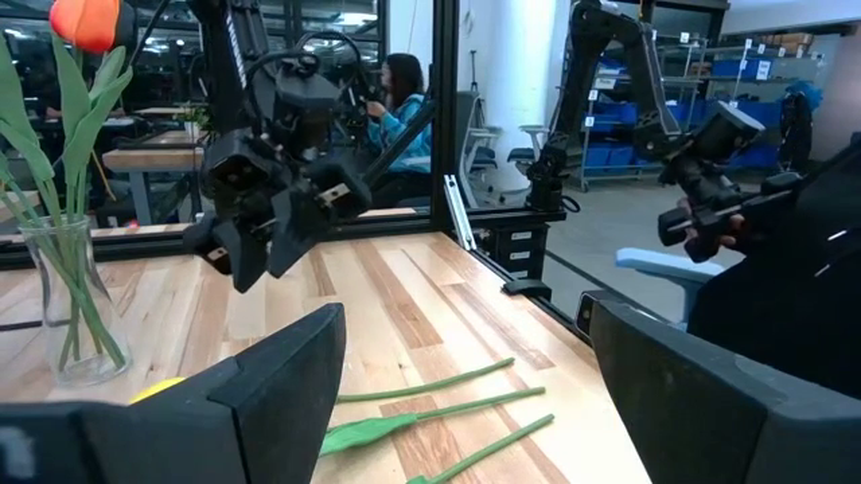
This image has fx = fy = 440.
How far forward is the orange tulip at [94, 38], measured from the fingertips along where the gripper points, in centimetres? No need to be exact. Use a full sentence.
The approach depth from the fingertips to the orange tulip at [94, 38] is about 24 cm.
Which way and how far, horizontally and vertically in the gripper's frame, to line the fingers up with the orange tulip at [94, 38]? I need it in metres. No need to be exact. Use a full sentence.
To center the orange tulip at [94, 38] on the tool axis, the gripper moves 0.25 m left and 0.09 m up.
